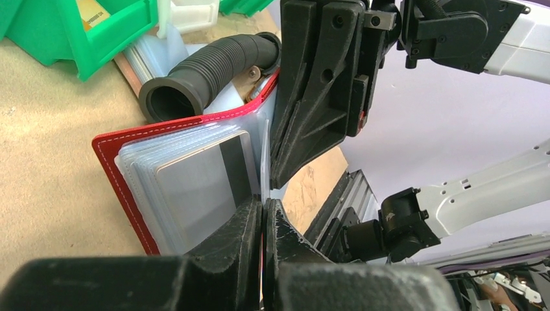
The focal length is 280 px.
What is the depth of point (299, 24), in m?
0.18
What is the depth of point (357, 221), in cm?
56.4
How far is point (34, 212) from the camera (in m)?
0.17
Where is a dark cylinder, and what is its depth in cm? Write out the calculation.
Location: (227, 53)
Edge pixels: (196, 52), (219, 91)
Apparent size = sqrt((219 - 196)**2 + (91 - 52)**2) = 45 px
Physical size ~ 4.5 cm
Distance = focal length * physical size / apparent size = 280 * 4.5 / 45 = 28.0 cm
